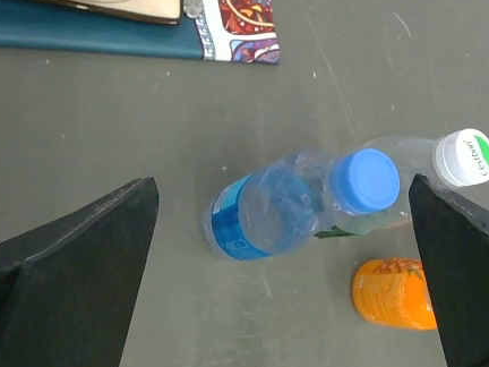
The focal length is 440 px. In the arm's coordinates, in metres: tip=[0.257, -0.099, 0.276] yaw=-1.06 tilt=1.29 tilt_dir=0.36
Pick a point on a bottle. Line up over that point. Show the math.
Bottle: pixel (264, 215)
Spot straight below the gripper: (142, 259)
Offset right in the picture ~ 0.050 m
Offset up in the picture ~ 0.017 m
Picture right, in the arm's axes = (cos(yaw), sin(yaw)) = (cos(-1.06), sin(-1.06)) = (0.489, -0.872)
Picture up, in the arm's axes = (-sin(yaw), cos(yaw)) = (0.872, 0.489)
Move = offset right * picture right + offset up * picture up = 0.050 * (0.489, -0.872) + 0.017 * (0.872, 0.489) = (0.039, -0.035) m
Goal = tip + move = (0.257, -0.099) + (0.039, -0.035) = (0.296, -0.134) m
Length of the move = sqrt(0.039**2 + (-0.035)**2) = 0.052 m
Lined up to begin with (within 0.02 m)? 0.052 >= 0.02, so no
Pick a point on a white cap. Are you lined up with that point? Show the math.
White cap: pixel (465, 158)
Spot straight below the gripper: (142, 259)
Offset right in the picture ~ 0.132 m
Offset up in the picture ~ 0.041 m
Picture right, in the arm's axes = (cos(yaw), sin(yaw)) = (cos(-1.06), sin(-1.06)) = (0.489, -0.872)
Picture up, in the arm's axes = (-sin(yaw), cos(yaw)) = (0.872, 0.489)
Move = offset right * picture right + offset up * picture up = 0.132 * (0.489, -0.872) + 0.041 * (0.872, 0.489) = (0.100, -0.095) m
Goal = tip + move = (0.257, -0.099) + (0.100, -0.095) = (0.357, -0.194) m
Length of the move = sqrt(0.100**2 + (-0.095)**2) = 0.138 m
Lined up (within 0.02 m)? 0.138 >= 0.02, so no
